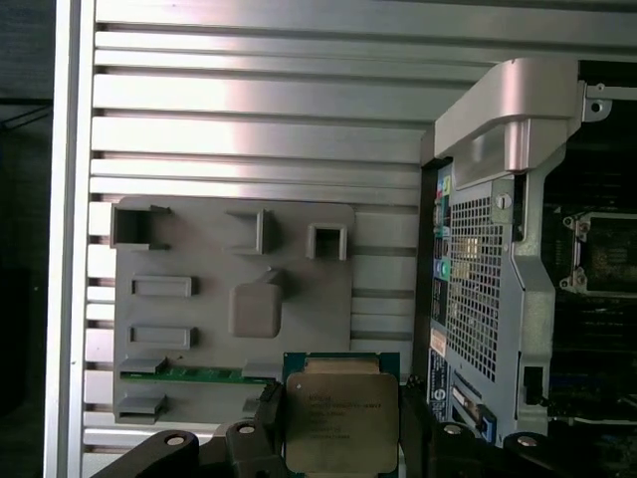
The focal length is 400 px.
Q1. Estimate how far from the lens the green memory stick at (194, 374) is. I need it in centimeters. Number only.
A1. 34.6

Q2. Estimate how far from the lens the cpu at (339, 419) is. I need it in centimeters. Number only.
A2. 14.9

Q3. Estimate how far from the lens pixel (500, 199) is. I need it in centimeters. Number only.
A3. 21.4

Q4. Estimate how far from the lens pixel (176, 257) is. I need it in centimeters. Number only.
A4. 36.1

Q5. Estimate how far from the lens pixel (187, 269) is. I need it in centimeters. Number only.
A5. 36.1

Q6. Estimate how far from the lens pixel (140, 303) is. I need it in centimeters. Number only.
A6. 36.0

